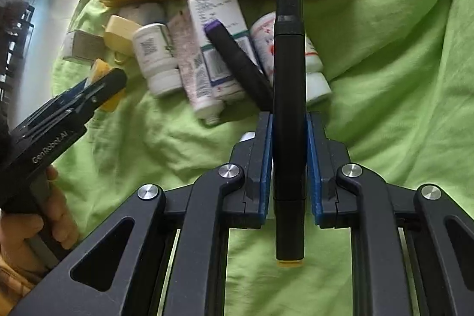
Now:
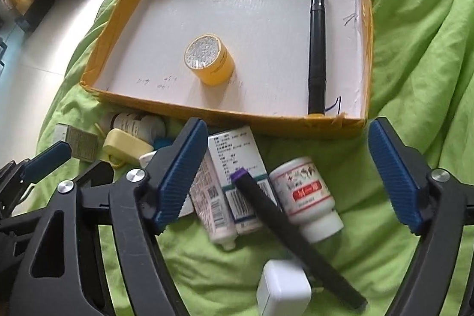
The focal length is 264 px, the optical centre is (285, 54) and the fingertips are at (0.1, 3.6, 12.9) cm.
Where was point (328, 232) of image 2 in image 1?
[310, 93]
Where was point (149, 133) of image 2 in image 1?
[146, 18]
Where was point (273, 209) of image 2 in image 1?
[245, 62]
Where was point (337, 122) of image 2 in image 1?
out of view
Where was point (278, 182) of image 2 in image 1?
[257, 37]
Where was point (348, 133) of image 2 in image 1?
out of view
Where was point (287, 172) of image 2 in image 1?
[264, 24]
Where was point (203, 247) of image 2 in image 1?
[186, 123]
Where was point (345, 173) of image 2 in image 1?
[335, 34]
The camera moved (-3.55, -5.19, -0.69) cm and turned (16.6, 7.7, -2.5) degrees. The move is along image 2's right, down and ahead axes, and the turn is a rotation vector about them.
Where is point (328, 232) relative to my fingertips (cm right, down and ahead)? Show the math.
In image 1: (310, 93)
Lens distortion: too large to triangulate
Depth: about 14.5 cm
Right of the camera: about 2.8 cm
Down from the camera: about 11.8 cm
From the fingertips = (right, down, depth) - fingertips = (2.8, 11.8, 14.5) - (0.1, 3.6, 12.9) = (2.7, 8.2, 1.6) cm
Between the fingers? no
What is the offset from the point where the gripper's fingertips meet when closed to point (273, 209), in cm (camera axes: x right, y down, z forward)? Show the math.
In image 1: (245, 62)
Lens distortion: noticeable, but triangulation still works here
Corrected for the turn = (245, 62) rotated by (-16.6, -7.7, 2.5) degrees = (202, 140)
Parallax in x = 202 - 273 = -71 px
Pixels from centre = 202 - 285 = -83 px
Depth = (focal length * move right - pixels from centre * move ahead) / parallax = (264 * (-3.55) - (-83) * (-0.69)) / (-71) = (-937.2 - 57.27) / (-71) = -994.47 / (-71) = 14.0 cm
Right of the camera: about -0.7 cm
Down from the camera: about 9.3 cm
From the fingertips = (right, down, depth) - fingertips = (-0.7, 9.3, 14.0) - (0.1, 3.6, 12.9) = (-0.8, 5.7, 1.1) cm
Between the fingers? no
